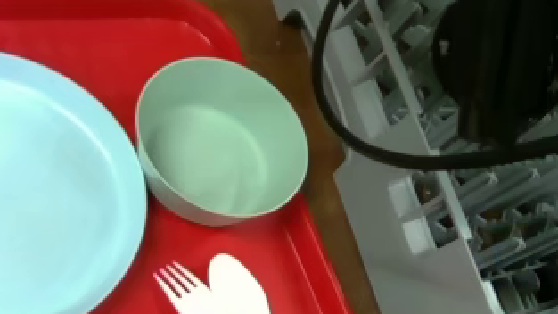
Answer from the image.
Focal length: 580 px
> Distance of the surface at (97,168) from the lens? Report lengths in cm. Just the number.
38.4
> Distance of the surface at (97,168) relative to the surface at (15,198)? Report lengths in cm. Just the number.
5.2
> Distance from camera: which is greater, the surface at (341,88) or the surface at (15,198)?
surface at (341,88)
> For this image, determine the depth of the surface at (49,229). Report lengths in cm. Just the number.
35.4
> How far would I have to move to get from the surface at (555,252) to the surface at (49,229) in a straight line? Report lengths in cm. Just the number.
42.8
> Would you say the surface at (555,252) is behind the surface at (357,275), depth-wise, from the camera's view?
yes
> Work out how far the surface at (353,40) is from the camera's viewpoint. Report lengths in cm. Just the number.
46.6
